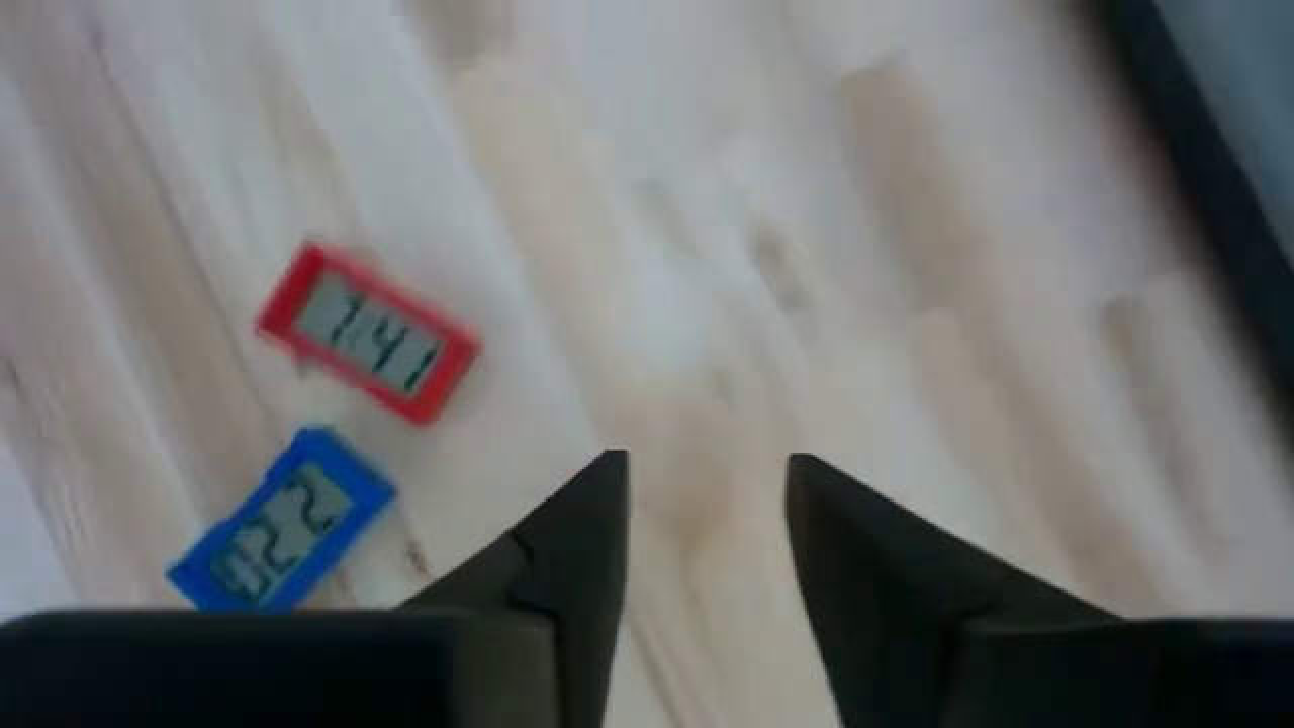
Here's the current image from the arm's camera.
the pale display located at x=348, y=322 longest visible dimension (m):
0.045
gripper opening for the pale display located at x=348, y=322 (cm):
2.1
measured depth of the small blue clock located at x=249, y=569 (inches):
7.7
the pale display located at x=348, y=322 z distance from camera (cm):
20.4
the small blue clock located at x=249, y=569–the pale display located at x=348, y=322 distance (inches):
3.1
